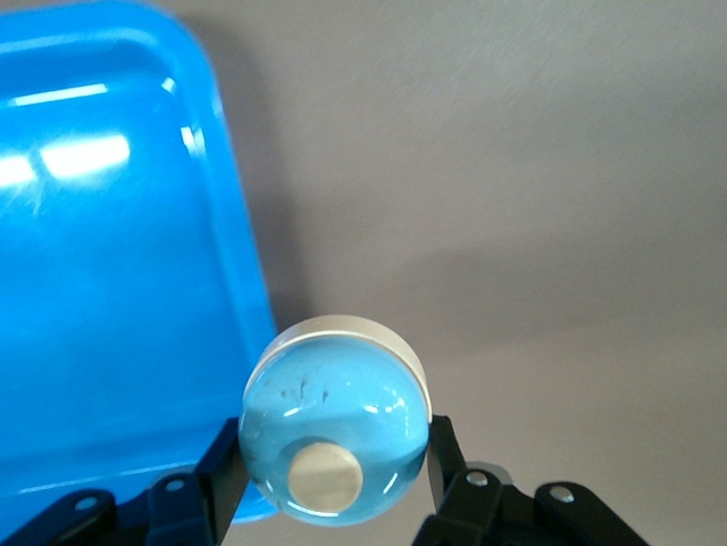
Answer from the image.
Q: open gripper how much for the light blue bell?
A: Roughly 5.6 cm.
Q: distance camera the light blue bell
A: Roughly 12.0 cm.
